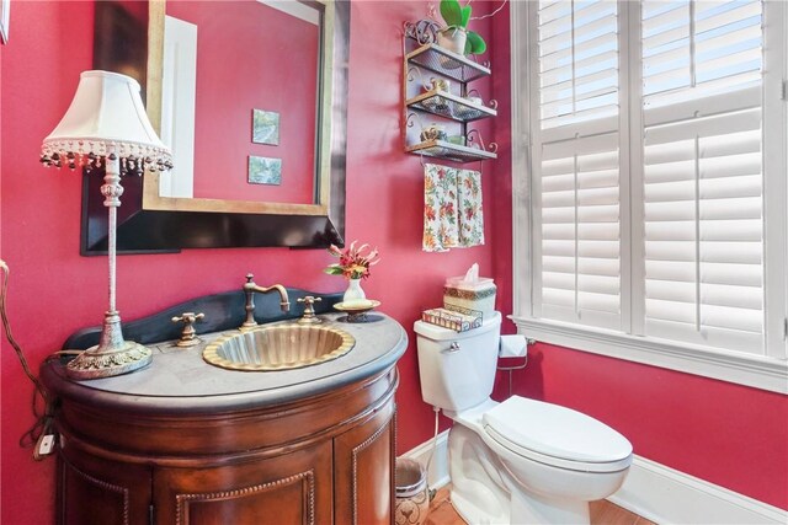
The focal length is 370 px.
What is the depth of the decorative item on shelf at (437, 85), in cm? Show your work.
Endpoints: (425, 85), (450, 87)
Actual size ≈ 11.4 cm
Apparent size = √((450 − 425)² + (87 − 85)²) = 25 px
Distance from the camera = focal length × actual size / apparent size = 370 × 11.4 / 25 = 168.7 cm
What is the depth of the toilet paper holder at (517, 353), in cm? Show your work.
Endpoints: (531, 338), (508, 396)
Actual size ≈ 33.4 cm
Apparent size = √((531 − 508)² + (396 − 338)²) = 62 px
Distance from the camera = focal length × actual size / apparent size = 370 × 33.4 / 62 = 199.3 cm
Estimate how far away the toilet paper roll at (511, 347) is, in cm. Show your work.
Endpoints: (499, 346), (527, 346)
Actual size ≈ 13.5 cm
Apparent size = 527 − 499 = 28 px
Distance from the camera = focal length × actual size / apparent size = 370 × 13.5 / 28 = 178.4 cm
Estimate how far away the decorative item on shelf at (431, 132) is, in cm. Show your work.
Endpoints: (419, 136), (446, 134)
Actual size ≈ 11.6 cm
Apparent size = √((446 − 419)² + (136 − 134)²) = 27 px
Distance from the camera = focal length × actual size / apparent size = 370 × 11.6 / 27 = 159.0 cm
